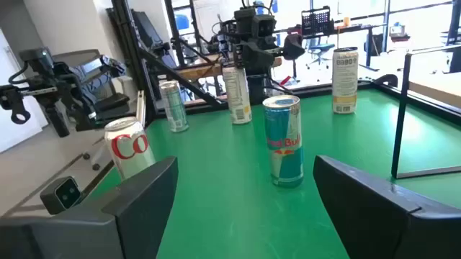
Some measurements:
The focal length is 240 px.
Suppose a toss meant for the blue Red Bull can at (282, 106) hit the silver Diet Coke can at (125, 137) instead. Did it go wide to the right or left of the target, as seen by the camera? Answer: left
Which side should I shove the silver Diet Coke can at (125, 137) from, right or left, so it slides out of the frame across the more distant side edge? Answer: left
